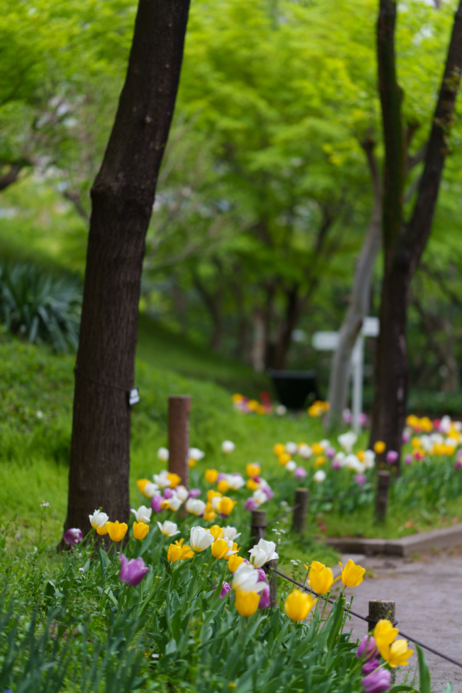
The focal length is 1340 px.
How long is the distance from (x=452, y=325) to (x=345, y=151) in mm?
23040

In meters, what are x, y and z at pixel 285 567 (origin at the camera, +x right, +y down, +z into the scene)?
(0.36, 1.45, 8.80)

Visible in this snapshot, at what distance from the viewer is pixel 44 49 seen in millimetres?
15773

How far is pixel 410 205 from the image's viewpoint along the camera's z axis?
28625 millimetres

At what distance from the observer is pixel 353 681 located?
4941 mm

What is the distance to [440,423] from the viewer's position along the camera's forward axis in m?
19.6

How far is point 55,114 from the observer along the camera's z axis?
2028cm

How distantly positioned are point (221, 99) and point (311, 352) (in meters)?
25.7

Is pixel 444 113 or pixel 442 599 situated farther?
pixel 444 113

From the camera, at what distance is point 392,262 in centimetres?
1546

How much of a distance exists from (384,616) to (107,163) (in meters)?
3.93

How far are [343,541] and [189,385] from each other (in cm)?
816

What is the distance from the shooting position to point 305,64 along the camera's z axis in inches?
1000

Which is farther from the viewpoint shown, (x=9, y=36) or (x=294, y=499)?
(x=9, y=36)

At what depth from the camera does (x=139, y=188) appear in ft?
27.7

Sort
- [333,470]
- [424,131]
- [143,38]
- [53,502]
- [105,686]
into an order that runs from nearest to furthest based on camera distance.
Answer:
[105,686], [143,38], [53,502], [333,470], [424,131]

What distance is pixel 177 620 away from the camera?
5418mm

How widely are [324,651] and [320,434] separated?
16.7 meters

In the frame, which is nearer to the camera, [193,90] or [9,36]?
[9,36]

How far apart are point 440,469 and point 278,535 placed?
7.31m

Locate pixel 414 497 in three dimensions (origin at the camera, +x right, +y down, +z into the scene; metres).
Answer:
(1.91, 1.56, 13.92)

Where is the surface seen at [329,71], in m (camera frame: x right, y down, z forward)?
(1.58, -4.43, 21.61)

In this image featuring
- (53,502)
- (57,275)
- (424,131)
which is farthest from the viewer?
(57,275)
